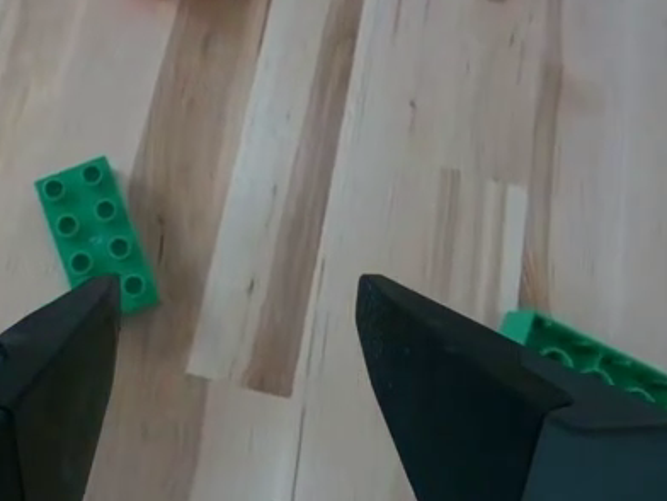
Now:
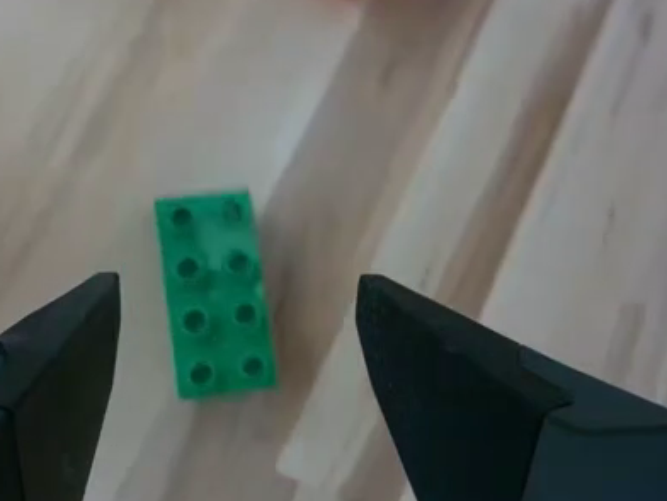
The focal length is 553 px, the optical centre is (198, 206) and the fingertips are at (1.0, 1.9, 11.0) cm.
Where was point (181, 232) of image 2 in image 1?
[56, 200]
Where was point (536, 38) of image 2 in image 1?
out of view
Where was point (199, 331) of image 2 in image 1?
[86, 270]
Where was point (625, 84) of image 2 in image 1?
[399, 4]
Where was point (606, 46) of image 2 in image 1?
out of view
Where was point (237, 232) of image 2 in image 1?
[100, 188]
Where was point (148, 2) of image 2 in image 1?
[7, 44]
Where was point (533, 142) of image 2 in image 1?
[335, 66]
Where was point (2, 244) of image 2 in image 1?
out of view
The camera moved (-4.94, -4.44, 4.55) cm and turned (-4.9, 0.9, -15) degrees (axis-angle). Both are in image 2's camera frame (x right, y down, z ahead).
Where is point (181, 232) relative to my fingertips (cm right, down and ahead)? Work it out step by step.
Match in image 1: (56, 200)
Lens distortion: small
Corrected for the turn = (56, 200) rotated by (4.9, -0.9, 15) degrees = (58, 115)
Disparity in x = 58 - 181 = -123 px
Pixels from centre = 58 - 198 = -140 px
Depth = (focal length * move right - pixels from centre * move ahead) / disparity = (553 * (-4.94) - (-140) * 4.55) / (-123) = (-2731.82 - (-637)) / (-123) = -2094.82 / (-123) = 17.0 cm
Right of the camera = (x - centre x) * depth / focal length = (181 - 198) * 17.0 / 553 = -0.5 cm
Down from the camera = (y - centre y) * depth / focal length = (232 - 206) * 17.0 / 553 = 0.8 cm
From the fingertips = (right, down, depth) - fingertips = (-0.5, 0.8, 17.0) - (1.0, 1.9, 11.0) = (-1.5, -1.1, 6.0) cm
Between the fingers? no
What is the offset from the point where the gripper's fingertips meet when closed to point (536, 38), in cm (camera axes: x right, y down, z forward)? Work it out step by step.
Match in image 1: out of view, so can't triangulate
Estimated depth ≈ 21.5 cm
Right of the camera ≈ 13.3 cm
Down from the camera ≈ -6.6 cm
From the fingertips = (right, down, depth) - fingertips = (13.3, -6.6, 21.5) - (1.0, 1.9, 11.0) = (12.3, -8.5, 10.5) cm
Between the fingers? no
